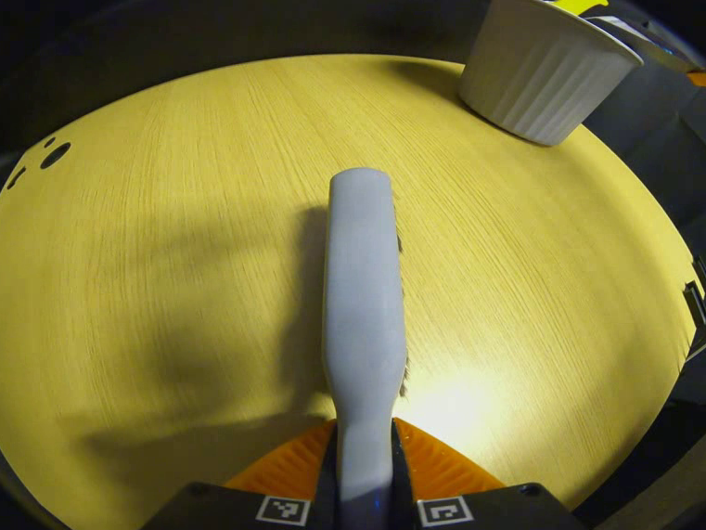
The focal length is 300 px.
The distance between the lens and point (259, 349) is 15.4 cm.
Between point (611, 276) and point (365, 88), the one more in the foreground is point (611, 276).
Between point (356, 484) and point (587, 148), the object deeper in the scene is point (587, 148).
